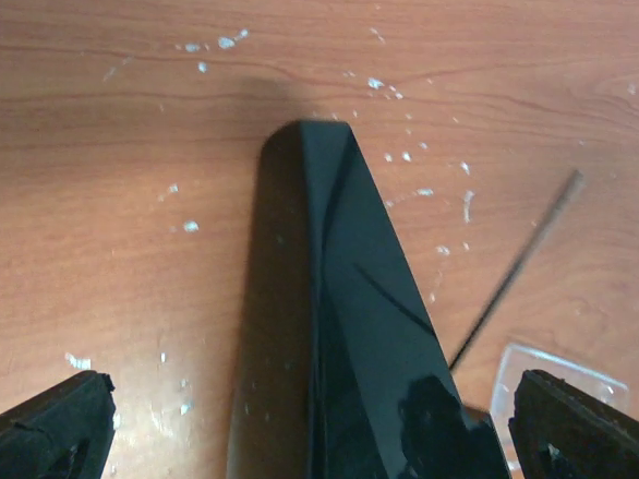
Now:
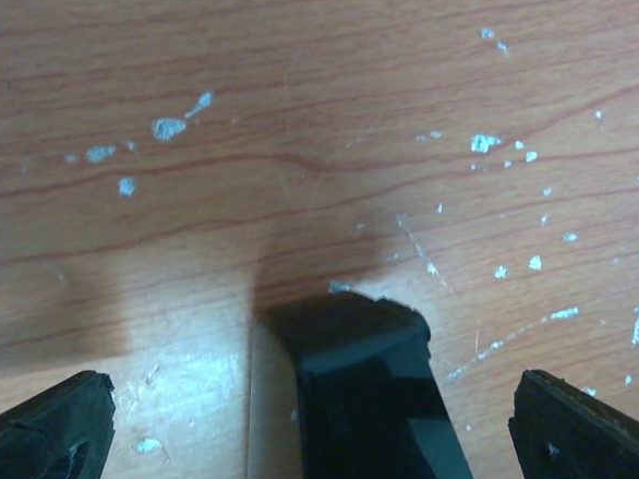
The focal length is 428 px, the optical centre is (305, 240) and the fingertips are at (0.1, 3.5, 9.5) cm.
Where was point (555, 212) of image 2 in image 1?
[414, 129]
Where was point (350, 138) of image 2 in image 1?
[310, 67]
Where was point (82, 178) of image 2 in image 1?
[181, 58]
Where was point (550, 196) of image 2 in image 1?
[410, 119]
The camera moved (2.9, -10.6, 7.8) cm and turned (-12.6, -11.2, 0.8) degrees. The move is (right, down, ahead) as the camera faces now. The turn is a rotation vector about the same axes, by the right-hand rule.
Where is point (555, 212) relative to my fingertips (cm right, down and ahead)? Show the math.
In image 1: (414, 129)
Lens distortion: small
Corrected for the turn = (414, 129) rotated by (12.6, 11.2, -0.8) degrees = (522, 4)
Parallax in y = 4 − 212 = -208 px
Pixels from centre = 4 − 240 = -236 px
Depth = (focal length × move down − pixels from centre × move ahead) ÷ parallax = (428 × (-10.6) − (-236) × 7.8) ÷ (-208) = (-4536.8 − (-1840.8)) ÷ (-208) = -2696 ÷ (-208) = 13.0 cm
Right of the camera = (x − centre x) × depth ÷ focal length = (555 − 305) × 13.0 ÷ 428 = 7.6 cm
Down from the camera = (y − centre y) × depth ÷ focal length = (212 − 240) × 13.0 ÷ 428 = -0.9 cm
From the fingertips = (right, down, depth) − fingertips = (7.6, -0.9, 13.0) − (0.1, 3.5, 9.5) = (7.5, -4.4, 3.5) cm
If I closed now, would that point be between the fingertips? no
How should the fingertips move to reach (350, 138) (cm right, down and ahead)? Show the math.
In image 1: (310, 67)
Lens distortion: small
Corrected for the turn = (310, 67) rotated by (12.6, 11.2, -0.8) degrees = (398, -62)
Parallax in y = -62 − 138 = -200 px
Pixels from centre = -62 − 240 = -302 px
Depth = (focal length × move down − pixels from centre × move ahead) ÷ parallax = (428 × (-10.6) − (-302) × 7.8) ÷ (-200) = (-4536.8 − (-2355.6)) ÷ (-200) = -2181.2 ÷ (-200) = 10.9 cm
Right of the camera = (x − centre x) × depth ÷ focal length = (350 − 305) × 10.9 ÷ 428 = 1.1 cm
Down from the camera = (y − centre y) × depth ÷ focal length = (138 − 240) × 10.9 ÷ 428 = -2.6 cm
From the fingertips = (right, down, depth) − fingertips = (1.1, -2.6, 10.9) − (0.1, 3.5, 9.5) = (1.0, -6.1, 1.4) cm
If I closed now, would that point be between the fingertips? no
